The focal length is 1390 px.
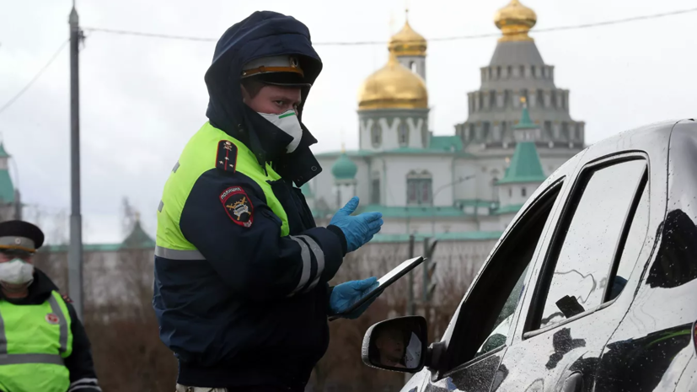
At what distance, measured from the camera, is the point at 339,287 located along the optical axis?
3.60 metres

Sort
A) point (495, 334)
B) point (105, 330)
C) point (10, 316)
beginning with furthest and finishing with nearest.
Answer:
point (105, 330) → point (10, 316) → point (495, 334)

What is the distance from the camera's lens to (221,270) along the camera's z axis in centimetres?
314

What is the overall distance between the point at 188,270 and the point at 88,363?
3.20 m

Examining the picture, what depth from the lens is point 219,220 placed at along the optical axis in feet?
10.3

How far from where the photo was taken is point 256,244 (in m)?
3.11

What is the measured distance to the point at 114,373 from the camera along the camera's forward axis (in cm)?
3291

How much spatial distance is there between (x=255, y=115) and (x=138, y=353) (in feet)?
104

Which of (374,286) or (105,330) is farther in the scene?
(105,330)

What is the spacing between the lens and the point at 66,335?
20.6ft

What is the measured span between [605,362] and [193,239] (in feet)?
4.46

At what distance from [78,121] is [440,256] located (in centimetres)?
5567

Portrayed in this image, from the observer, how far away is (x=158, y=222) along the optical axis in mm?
3395

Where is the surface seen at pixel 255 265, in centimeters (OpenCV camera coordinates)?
(-21, 16, 311)

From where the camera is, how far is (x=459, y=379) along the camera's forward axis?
119 inches

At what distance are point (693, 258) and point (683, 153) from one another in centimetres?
20

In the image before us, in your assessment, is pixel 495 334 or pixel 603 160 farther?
pixel 495 334

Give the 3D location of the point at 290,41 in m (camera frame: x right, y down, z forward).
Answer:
(-0.14, -0.38, 3.46)

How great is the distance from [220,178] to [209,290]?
26 cm

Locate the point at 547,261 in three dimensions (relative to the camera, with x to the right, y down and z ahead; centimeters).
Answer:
(39, 13, 272)

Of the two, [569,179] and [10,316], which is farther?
[10,316]

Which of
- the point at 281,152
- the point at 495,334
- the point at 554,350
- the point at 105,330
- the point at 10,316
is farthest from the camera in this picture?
the point at 105,330

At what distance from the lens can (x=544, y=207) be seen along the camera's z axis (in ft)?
9.73
